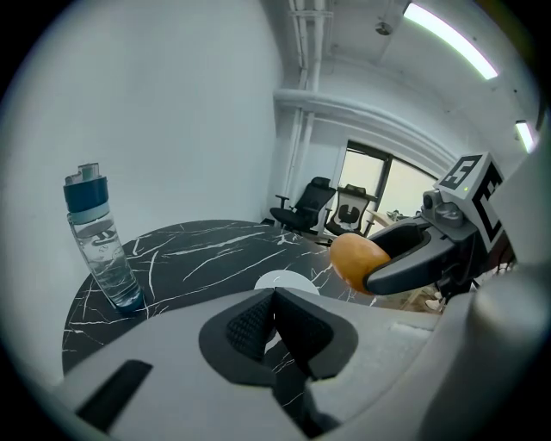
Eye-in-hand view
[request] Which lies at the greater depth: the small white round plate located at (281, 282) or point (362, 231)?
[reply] point (362, 231)
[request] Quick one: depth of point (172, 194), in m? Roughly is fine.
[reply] 0.54
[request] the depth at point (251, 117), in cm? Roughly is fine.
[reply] 102
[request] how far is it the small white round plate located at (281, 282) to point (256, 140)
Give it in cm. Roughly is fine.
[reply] 144
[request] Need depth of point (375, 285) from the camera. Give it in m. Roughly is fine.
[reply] 0.09
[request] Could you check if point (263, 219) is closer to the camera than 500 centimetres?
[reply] yes
